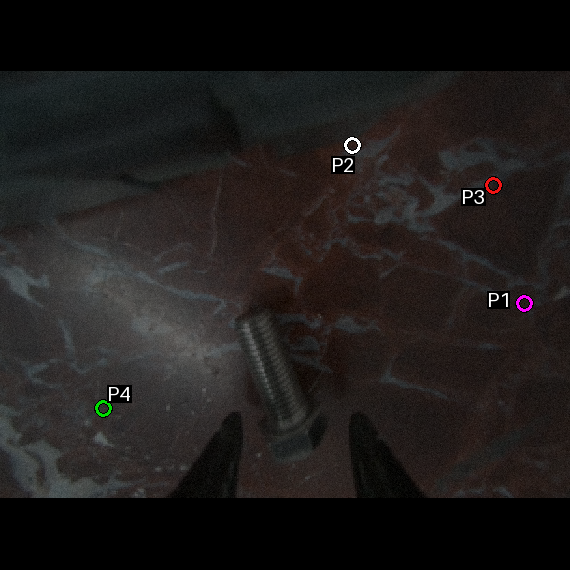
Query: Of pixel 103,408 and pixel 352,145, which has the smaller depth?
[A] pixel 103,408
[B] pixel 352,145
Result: [B] pixel 352,145
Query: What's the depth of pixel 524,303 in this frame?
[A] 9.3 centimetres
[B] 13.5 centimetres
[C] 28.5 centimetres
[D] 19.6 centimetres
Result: [A] 9.3 centimetres
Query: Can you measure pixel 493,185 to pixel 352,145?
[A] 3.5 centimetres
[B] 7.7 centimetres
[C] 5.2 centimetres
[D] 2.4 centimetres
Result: [C] 5.2 centimetres
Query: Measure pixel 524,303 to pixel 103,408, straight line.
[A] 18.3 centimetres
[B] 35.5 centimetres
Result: [A] 18.3 centimetres
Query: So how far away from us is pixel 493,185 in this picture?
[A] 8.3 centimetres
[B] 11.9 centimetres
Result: [A] 8.3 centimetres
